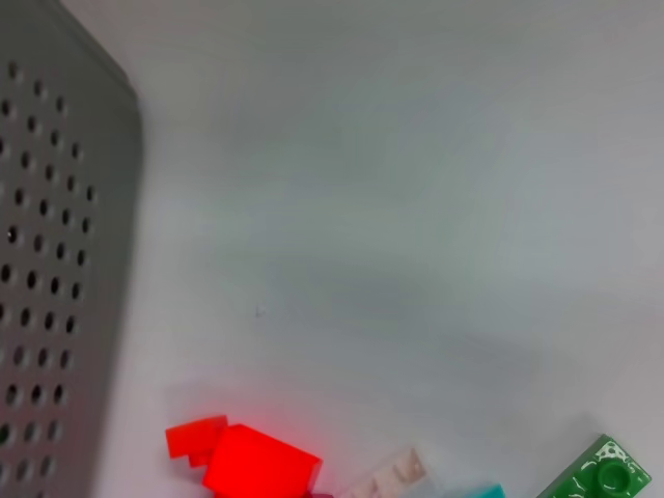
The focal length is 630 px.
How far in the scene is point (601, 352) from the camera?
7.75 inches

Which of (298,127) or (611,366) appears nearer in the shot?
(611,366)

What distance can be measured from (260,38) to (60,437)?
0.156 meters

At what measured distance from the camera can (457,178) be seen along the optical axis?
0.216 m

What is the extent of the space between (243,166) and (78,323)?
8.0 centimetres

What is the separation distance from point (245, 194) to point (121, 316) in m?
0.061

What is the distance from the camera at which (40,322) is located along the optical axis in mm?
176

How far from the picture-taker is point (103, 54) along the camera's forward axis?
0.213 metres

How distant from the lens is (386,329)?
8.30 inches

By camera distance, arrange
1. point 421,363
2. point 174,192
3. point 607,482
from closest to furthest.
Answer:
point 607,482 → point 421,363 → point 174,192

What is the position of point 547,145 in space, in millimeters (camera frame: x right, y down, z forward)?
(74, -36, 212)

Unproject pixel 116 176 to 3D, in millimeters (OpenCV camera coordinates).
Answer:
(-69, -26, 212)

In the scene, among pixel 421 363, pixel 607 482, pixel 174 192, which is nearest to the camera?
pixel 607 482

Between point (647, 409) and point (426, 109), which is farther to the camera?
point (426, 109)

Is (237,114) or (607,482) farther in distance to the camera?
(237,114)

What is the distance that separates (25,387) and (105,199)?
6.4 centimetres

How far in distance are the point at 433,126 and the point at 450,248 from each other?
0.044 meters

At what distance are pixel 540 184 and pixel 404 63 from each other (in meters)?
0.065

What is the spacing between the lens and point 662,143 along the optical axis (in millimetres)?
205

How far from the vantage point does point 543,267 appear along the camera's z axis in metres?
0.205

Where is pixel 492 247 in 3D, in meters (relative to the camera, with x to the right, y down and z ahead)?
(0.055, -0.002, 0.209)

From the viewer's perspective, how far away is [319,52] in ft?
0.773

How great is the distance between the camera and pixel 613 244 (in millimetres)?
202
